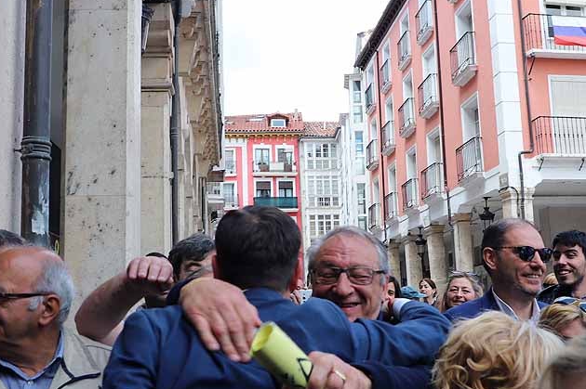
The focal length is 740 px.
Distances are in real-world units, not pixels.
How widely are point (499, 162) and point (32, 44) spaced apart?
799 inches

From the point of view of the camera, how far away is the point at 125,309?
3.18 m

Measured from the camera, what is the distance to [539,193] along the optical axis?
2375cm

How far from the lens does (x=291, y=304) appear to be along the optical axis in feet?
6.23

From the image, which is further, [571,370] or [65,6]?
[65,6]

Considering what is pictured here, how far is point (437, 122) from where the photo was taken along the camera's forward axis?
28.1m

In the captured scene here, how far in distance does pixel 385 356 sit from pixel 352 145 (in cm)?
5200

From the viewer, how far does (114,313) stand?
10.5 ft

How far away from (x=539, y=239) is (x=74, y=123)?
3645 mm

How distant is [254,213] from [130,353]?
19.5 inches

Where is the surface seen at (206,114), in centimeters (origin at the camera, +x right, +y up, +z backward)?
(-226, 209, -1933)

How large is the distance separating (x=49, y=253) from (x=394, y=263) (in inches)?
1281

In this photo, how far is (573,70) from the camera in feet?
74.9

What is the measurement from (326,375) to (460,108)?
2503cm

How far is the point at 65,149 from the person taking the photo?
5.75 m

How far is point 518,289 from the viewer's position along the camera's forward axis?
4.09m

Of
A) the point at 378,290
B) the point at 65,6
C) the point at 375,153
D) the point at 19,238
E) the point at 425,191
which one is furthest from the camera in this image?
the point at 375,153

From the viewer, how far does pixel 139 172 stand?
19.4 feet

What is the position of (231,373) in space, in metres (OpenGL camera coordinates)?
(-0.15, -0.42, -1.73)

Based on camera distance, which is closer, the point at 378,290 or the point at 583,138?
the point at 378,290

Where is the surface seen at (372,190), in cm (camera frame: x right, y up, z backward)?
(425, 18, -3949)

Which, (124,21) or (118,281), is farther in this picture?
(124,21)

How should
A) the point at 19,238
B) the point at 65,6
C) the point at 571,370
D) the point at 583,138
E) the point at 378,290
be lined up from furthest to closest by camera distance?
the point at 583,138, the point at 65,6, the point at 19,238, the point at 378,290, the point at 571,370
